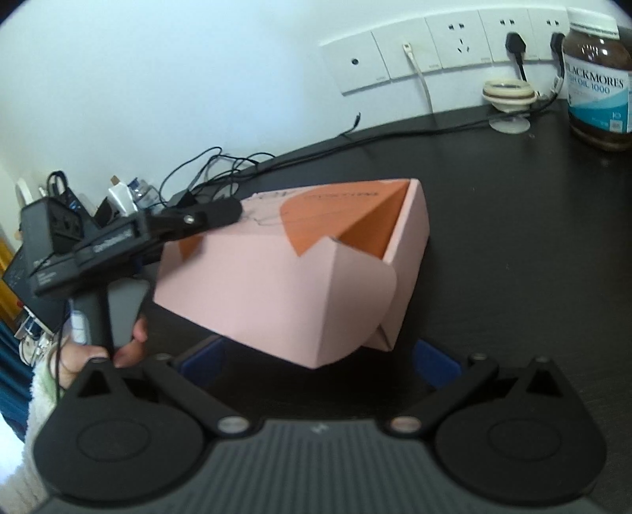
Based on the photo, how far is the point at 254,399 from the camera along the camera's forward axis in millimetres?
204

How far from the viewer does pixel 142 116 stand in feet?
1.631

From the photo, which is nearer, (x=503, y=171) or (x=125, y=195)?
(x=503, y=171)

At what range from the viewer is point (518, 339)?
5.81 inches

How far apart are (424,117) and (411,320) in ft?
1.125

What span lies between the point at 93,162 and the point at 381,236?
2.892 feet

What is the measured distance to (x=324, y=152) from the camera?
16.76 inches

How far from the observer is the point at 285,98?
1.425 ft

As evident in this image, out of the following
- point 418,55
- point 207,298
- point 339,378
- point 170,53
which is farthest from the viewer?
point 170,53

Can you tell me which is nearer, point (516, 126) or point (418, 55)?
point (516, 126)

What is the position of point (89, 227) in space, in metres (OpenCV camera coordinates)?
(-0.550, -0.102, 0.542)

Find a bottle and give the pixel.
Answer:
[599, 79]

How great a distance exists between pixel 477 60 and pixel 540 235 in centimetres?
30.8

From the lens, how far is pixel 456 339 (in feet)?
0.556

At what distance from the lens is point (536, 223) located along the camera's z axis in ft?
0.620

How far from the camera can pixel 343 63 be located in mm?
367

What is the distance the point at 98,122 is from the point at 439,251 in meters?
0.801

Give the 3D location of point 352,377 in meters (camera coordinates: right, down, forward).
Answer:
(0.023, 0.072, 0.185)
